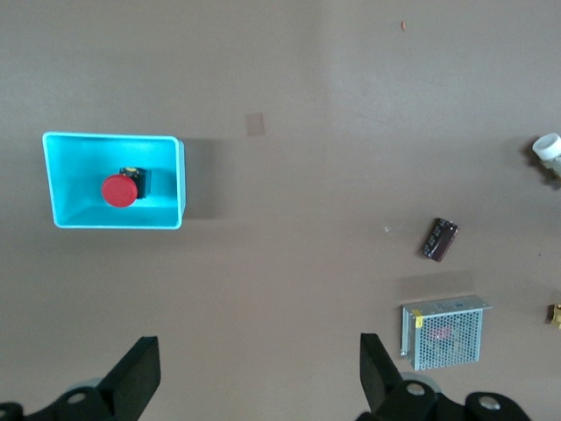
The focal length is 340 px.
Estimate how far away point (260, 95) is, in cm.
44.1
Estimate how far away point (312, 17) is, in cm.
42.3
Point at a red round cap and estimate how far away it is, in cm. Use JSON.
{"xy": [119, 192], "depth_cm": 37.8}
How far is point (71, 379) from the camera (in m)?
0.518
